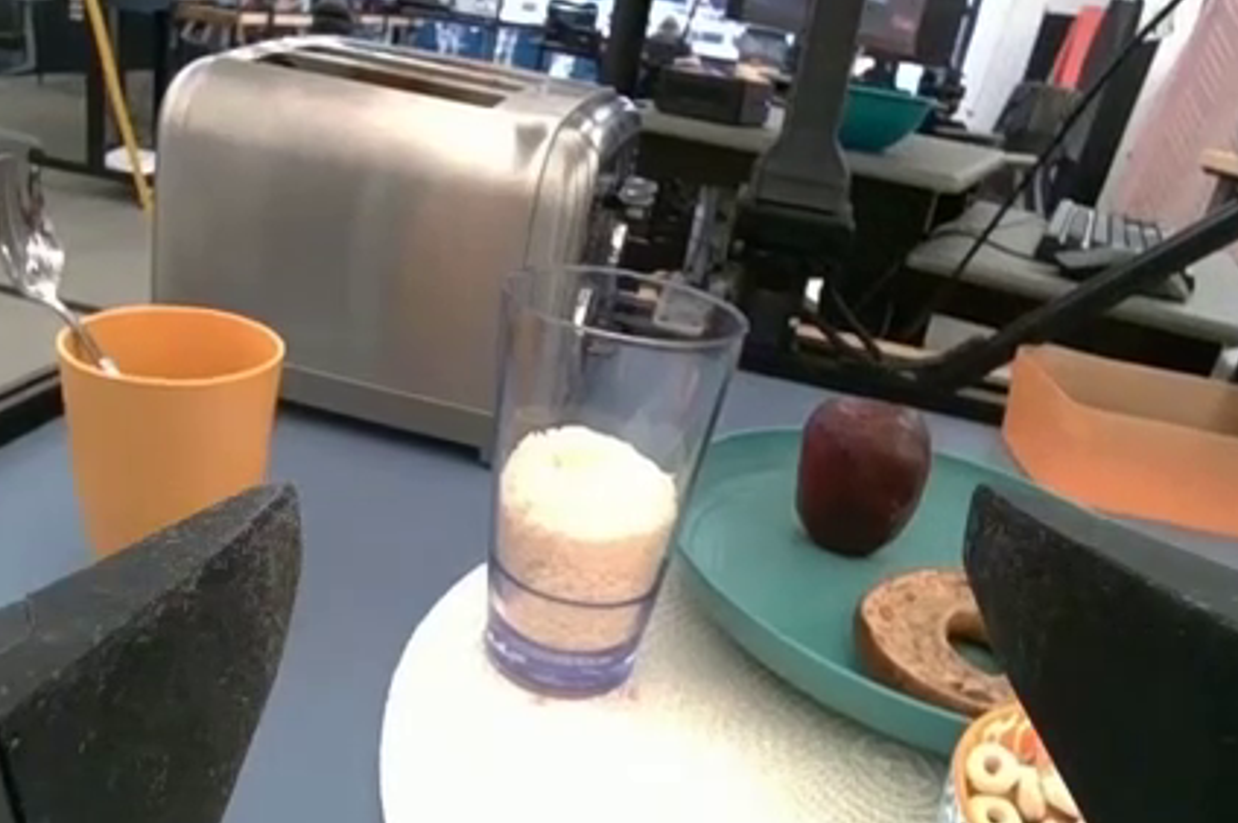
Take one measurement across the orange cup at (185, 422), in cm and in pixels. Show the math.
True size ≈ 7.5 cm
Edges: (67, 437), (276, 411)
Size in the image = √((276 − 67)² + (437 − 411)²) = 211 px
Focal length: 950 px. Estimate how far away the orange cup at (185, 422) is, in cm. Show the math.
Distance = focal length × true size ÷ size in the image = 950 × 7.5 ÷ 211 = 33.8 cm
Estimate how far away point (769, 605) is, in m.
0.443
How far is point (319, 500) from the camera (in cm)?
47.7
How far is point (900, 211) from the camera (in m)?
1.013
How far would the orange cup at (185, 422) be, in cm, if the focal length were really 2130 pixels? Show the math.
Distance = focal length × true size ÷ size in the image = 2130 × 7.5 ÷ 211 = 75.7 cm
